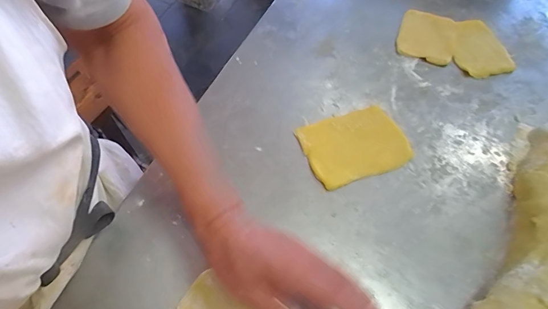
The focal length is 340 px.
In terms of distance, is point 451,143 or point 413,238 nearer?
point 413,238

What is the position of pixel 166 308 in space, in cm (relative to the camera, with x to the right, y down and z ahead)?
(-11.6, 16.5, 36.5)

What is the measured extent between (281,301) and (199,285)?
0.136 m

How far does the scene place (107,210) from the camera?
37.9cm

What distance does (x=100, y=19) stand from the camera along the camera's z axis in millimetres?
303

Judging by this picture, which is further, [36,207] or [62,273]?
[62,273]

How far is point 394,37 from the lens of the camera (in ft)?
2.052

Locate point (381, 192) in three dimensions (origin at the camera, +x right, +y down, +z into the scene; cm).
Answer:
(14.3, 5.0, 44.9)

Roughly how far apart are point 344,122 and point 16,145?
0.403 m

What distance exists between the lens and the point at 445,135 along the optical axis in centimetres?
51.2

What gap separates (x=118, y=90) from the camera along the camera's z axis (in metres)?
0.331

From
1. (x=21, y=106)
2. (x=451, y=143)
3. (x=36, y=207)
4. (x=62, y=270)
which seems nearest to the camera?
(x=21, y=106)

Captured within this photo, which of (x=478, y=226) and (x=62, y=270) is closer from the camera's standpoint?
(x=62, y=270)

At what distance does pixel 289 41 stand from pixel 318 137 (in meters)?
0.213

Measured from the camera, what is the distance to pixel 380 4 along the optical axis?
2.193 feet

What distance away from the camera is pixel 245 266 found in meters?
0.284

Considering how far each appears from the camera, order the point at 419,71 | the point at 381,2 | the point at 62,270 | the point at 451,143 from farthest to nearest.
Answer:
the point at 381,2 → the point at 419,71 → the point at 451,143 → the point at 62,270

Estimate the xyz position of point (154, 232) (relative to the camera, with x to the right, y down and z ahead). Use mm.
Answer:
(-145, 94, 410)

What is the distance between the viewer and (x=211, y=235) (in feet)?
0.989

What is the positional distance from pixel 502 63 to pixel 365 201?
16.03 inches

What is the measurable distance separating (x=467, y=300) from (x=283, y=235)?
0.239m

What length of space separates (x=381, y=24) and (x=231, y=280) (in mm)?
554

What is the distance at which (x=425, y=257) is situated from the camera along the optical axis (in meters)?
0.407
